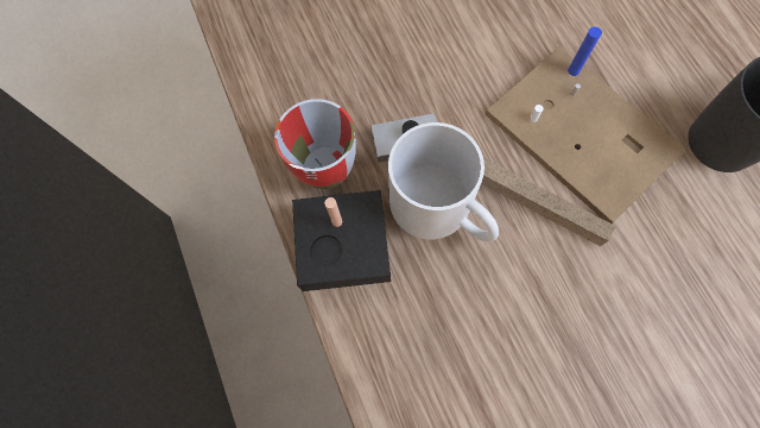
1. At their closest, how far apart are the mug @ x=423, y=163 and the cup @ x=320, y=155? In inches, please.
1.5
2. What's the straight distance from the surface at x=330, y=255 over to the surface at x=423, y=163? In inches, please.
5.4
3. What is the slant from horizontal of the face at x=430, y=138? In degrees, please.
90
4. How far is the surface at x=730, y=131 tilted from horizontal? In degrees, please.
88
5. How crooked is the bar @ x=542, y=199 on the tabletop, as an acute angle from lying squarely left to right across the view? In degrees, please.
31
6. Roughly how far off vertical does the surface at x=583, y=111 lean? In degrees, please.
90
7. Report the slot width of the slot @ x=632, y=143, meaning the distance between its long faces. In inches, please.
0.4
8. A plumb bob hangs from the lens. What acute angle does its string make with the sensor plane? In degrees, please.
71
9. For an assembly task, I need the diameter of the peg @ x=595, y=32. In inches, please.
0.5
